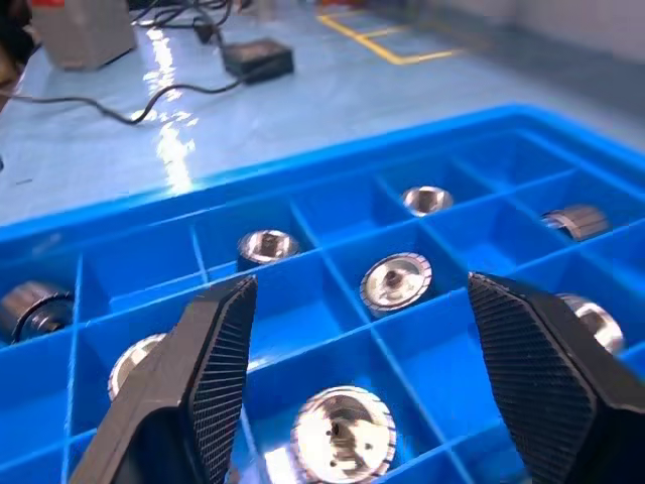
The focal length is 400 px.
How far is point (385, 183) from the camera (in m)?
0.235
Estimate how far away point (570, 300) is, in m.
0.178
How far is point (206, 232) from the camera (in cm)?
21.2
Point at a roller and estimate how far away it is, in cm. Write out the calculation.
Position in the image: (343, 440)
Endpoints: (290, 434), (395, 434)
Size in the image = 395 - 290 = 105 px
True size ≈ 3.9 cm
Distance from the camera = focal length · true size / size in the image = 400 · 3.9 / 105 = 14.9 cm
